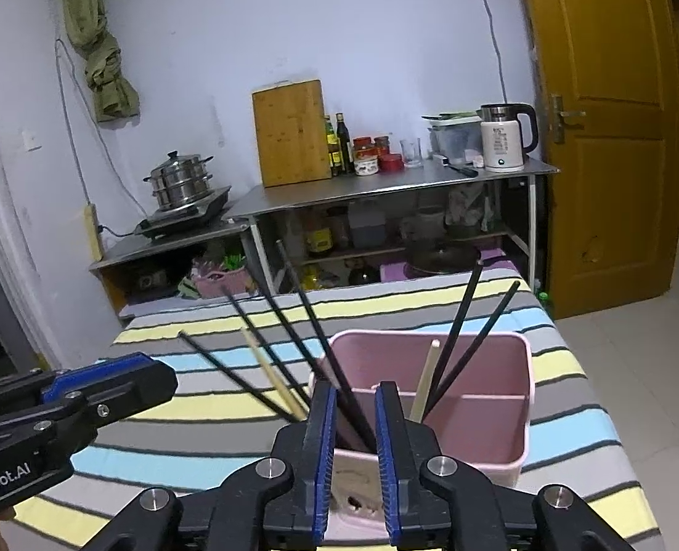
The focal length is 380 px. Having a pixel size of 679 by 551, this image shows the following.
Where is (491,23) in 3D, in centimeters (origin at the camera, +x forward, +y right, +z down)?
(133.0, 66.5, -114.6)

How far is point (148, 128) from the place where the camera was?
5.205 feet

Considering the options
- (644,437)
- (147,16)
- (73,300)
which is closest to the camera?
(644,437)

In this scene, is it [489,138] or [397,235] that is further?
[397,235]

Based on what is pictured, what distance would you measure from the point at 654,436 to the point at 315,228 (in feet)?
5.169

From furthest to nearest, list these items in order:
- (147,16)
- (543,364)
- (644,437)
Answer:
1. (147,16)
2. (644,437)
3. (543,364)

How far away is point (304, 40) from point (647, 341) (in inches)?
78.71

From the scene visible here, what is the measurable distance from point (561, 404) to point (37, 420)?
418 millimetres

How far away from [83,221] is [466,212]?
5.286 ft

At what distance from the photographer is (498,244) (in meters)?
1.473

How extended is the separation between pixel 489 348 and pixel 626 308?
1.767m

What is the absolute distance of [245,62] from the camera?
4.830 ft

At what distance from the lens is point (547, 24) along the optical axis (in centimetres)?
101.7

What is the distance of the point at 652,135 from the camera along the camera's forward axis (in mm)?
1144

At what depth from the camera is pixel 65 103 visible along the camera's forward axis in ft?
3.900

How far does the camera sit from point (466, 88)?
1.472m

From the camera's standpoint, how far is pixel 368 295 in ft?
2.080

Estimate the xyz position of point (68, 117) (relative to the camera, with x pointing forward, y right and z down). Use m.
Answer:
(1.216, -1.159, -0.694)

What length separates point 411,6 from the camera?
4.368ft

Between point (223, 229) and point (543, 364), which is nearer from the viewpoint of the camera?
point (543, 364)

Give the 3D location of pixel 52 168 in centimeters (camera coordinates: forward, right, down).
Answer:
(114.2, -113.4, -44.0)

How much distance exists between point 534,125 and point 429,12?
73.1cm
